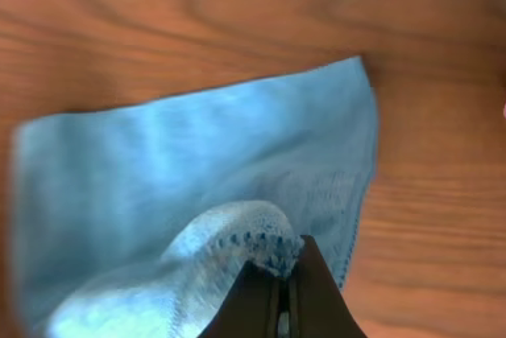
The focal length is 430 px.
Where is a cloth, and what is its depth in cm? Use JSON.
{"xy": [175, 186], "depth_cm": 31.6}
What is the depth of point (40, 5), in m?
0.36
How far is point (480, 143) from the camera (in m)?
0.30
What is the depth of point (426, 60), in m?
0.32
